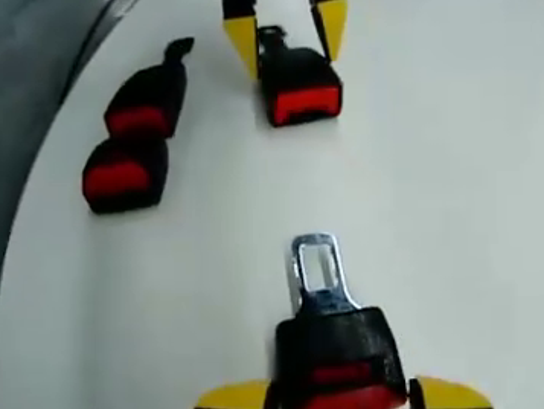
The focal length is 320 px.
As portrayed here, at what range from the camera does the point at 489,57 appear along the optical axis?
0.985 feet

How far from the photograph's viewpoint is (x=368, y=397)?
97 millimetres

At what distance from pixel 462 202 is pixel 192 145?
18.3 cm

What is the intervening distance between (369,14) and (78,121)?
0.341 metres

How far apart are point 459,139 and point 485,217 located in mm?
71

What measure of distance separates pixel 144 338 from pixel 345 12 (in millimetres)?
232

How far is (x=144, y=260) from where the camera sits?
16.9cm

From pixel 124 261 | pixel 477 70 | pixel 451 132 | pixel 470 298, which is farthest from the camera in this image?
pixel 477 70

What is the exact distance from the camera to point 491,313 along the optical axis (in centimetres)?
14.1

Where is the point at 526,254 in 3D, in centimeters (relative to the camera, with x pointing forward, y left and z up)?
(15.9, -16.3, -2.9)

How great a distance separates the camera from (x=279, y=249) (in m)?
0.169

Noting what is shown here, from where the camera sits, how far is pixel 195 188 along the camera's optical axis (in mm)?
194

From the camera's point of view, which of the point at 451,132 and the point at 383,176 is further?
the point at 451,132

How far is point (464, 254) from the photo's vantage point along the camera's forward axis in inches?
6.38

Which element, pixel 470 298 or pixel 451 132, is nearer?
pixel 470 298

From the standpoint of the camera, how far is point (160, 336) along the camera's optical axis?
0.146 metres

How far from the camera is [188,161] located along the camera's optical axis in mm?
207

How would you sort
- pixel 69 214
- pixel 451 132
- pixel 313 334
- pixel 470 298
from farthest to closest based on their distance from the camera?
1. pixel 451 132
2. pixel 69 214
3. pixel 470 298
4. pixel 313 334

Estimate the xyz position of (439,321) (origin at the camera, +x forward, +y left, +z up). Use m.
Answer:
(0.142, -0.085, -0.060)

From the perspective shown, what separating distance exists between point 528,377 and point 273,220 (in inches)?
6.84

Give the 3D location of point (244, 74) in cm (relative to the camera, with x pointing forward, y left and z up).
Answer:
(26.0, 2.6, 11.1)

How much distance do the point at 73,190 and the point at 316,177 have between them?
170 mm

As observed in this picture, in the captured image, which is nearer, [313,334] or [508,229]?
[313,334]
